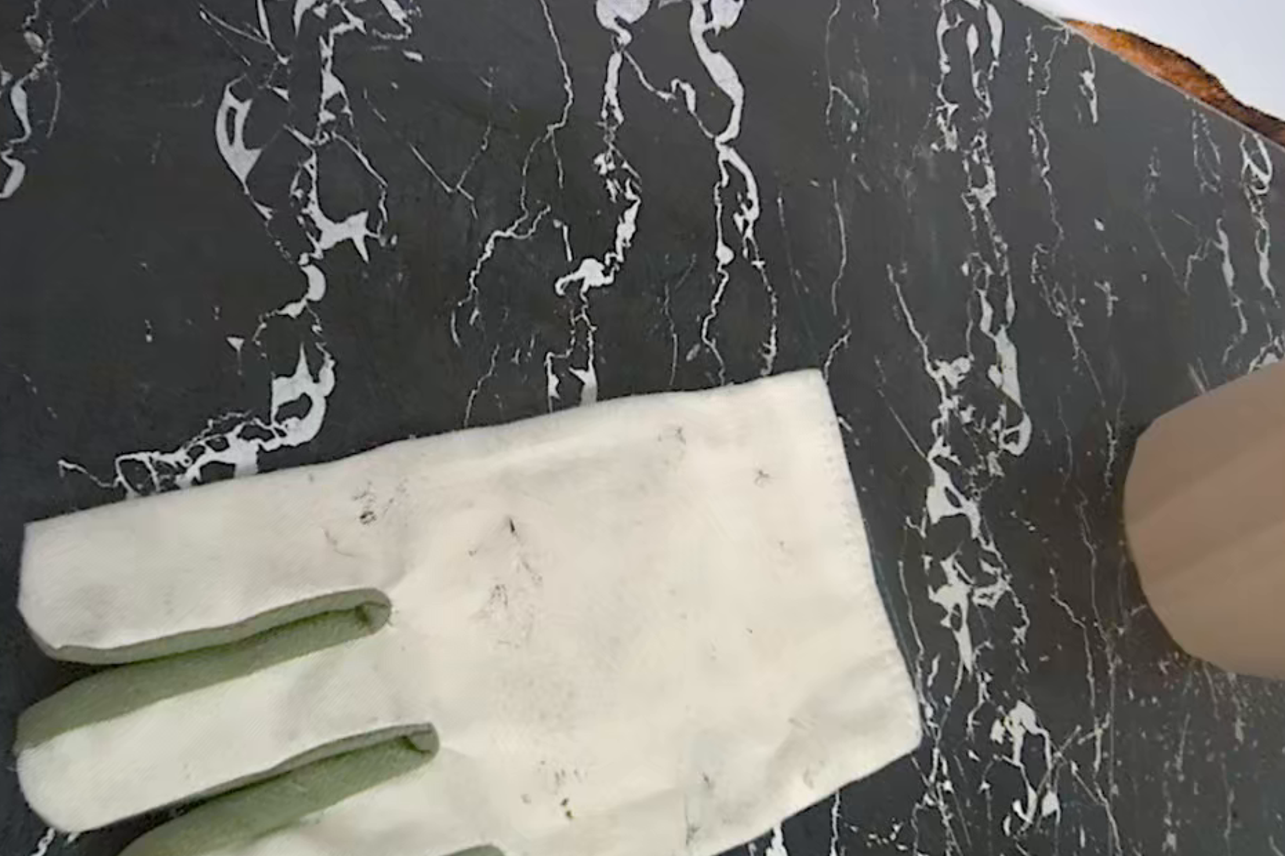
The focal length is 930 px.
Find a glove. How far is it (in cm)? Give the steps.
Location: (472, 663)
Edge pixels: (49, 822), (893, 633)
Size in pixels = sqrt((893 - 49)**2 + (822 - 633)**2) = 865 px
Real size ~ 25.6 cm
Depth = focal length * real size / size in pixels = 930 * 25.6 / 865 = 27.5 cm
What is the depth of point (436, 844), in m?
0.24
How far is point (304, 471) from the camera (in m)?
0.25
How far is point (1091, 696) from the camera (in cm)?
36.7
